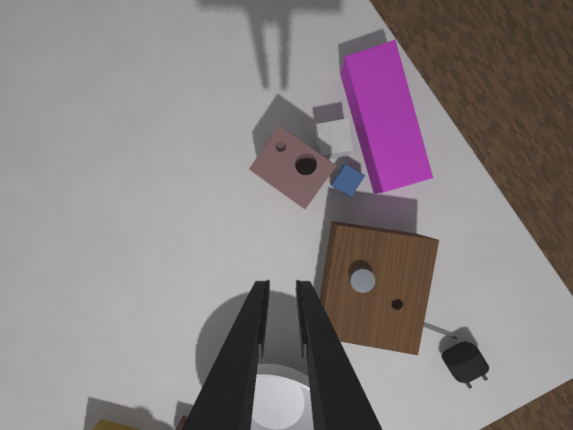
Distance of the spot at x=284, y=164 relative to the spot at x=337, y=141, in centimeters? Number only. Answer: 6.5
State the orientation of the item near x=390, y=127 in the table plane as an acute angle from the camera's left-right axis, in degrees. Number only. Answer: 74
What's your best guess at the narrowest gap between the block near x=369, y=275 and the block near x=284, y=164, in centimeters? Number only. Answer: 3.4
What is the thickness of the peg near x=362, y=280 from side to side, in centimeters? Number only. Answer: 2.3
